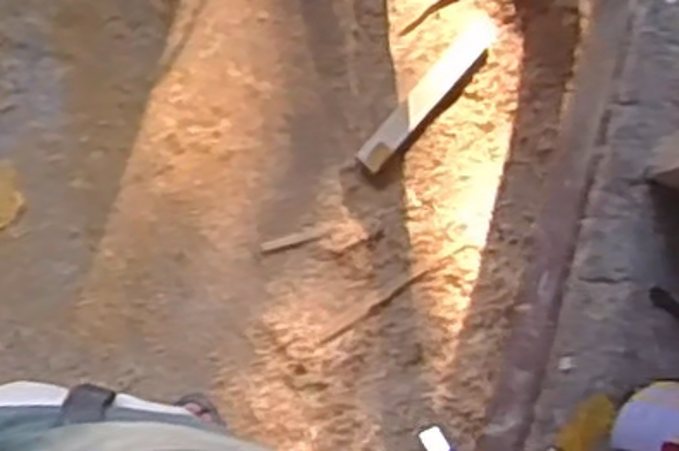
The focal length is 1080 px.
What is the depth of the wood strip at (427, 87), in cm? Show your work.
Opposite edges: (493, 21), (362, 171)
Actual size ≈ 30.7 cm
Size in pixels = √((493 − 362)² + (171 − 21)²) = 199 px
Depth = focal length × actual size ÷ size in pixels = 1080 × 30.7 ÷ 199 = 166.6 cm
